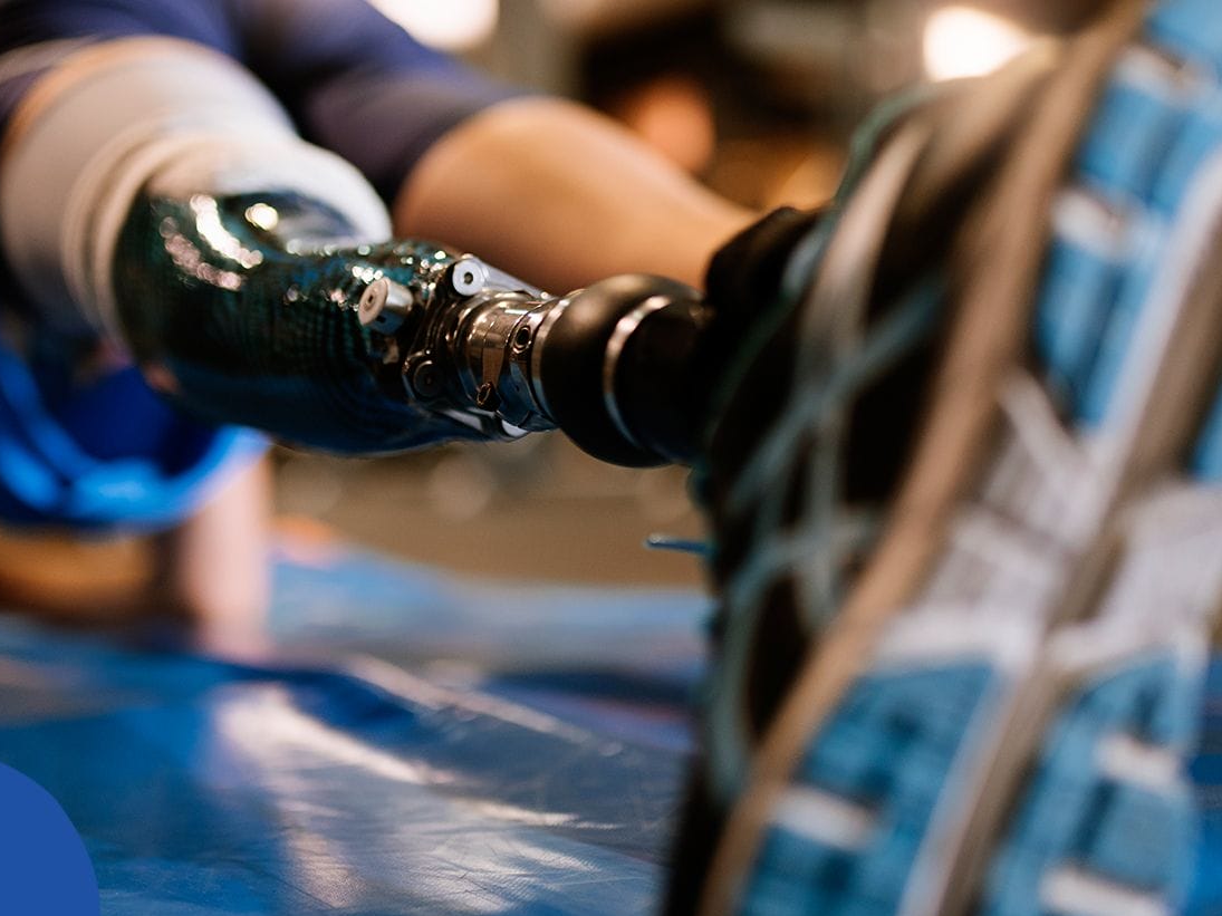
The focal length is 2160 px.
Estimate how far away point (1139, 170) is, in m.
0.579
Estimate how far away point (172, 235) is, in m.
0.844
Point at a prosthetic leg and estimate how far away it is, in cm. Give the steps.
Position in the image: (311, 277)
Opposite edges: (9, 155), (690, 437)
Size in pixels = √((690 - 9)² + (437 - 155)²) = 737 px
Actual size ≈ 28.0 cm
Distance = focal length · actual size / size in pixels = 2160 · 28.0 / 737 = 82.1 cm
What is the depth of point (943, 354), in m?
0.577
